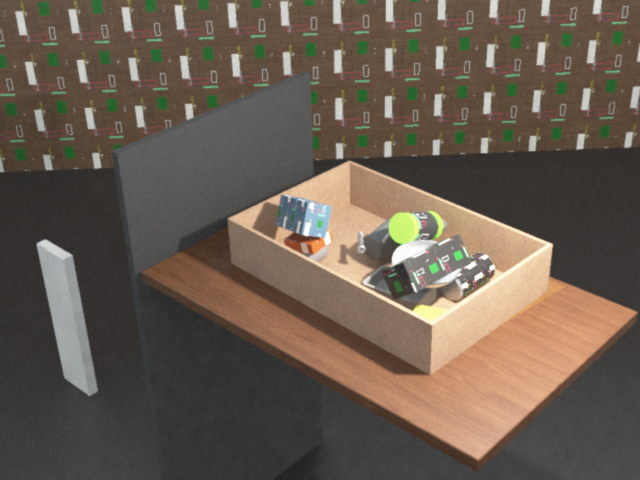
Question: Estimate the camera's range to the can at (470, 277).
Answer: Roughly 207 cm.

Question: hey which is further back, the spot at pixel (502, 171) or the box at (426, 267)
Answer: The spot at pixel (502, 171) is further.

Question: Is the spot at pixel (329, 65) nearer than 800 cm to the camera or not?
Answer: yes

